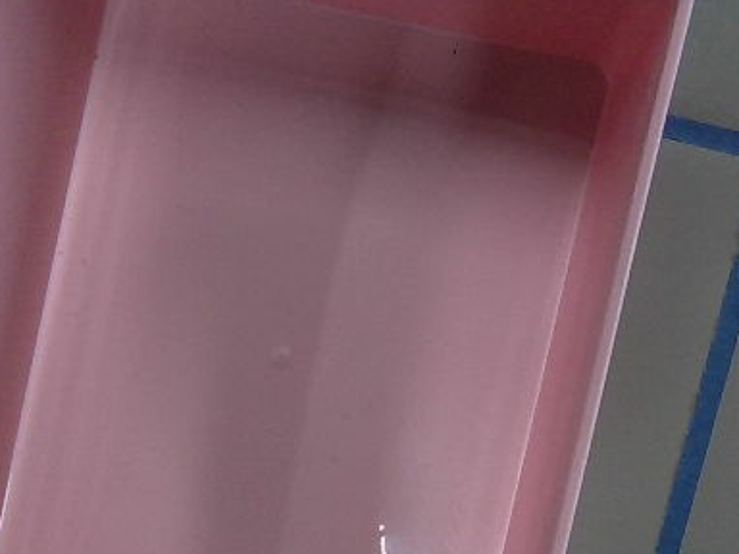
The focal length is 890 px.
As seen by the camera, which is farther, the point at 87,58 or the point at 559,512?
the point at 87,58

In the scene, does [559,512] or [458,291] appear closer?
[559,512]

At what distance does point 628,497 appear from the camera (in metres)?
0.376

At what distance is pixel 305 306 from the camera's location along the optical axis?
0.392 m

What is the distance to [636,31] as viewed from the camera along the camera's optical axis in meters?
0.330

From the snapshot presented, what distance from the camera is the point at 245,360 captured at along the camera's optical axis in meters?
0.394

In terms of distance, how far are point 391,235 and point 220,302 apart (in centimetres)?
8.1

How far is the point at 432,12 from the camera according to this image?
0.372 meters

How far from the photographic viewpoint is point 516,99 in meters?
0.383

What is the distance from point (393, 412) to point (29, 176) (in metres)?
0.181

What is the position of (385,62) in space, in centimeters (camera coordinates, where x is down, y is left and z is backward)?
(-9.3, -0.7, -38.9)

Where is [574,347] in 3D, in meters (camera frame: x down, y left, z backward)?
(0.026, -0.076, -0.324)

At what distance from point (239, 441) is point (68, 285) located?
0.339ft

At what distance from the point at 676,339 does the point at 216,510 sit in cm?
21.5

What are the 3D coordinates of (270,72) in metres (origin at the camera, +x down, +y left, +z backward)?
(-0.089, 0.043, -0.396)

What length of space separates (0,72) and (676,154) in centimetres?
27.3

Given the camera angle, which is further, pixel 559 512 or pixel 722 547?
pixel 722 547

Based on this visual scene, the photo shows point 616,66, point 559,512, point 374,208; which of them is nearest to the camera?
point 559,512

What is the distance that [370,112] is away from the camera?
1.279 ft

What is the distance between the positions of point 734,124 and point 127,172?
0.866 feet

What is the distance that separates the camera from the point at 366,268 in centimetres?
38.9

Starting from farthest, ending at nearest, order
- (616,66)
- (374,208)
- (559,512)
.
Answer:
(374,208) > (616,66) > (559,512)

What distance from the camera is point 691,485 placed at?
0.373 m
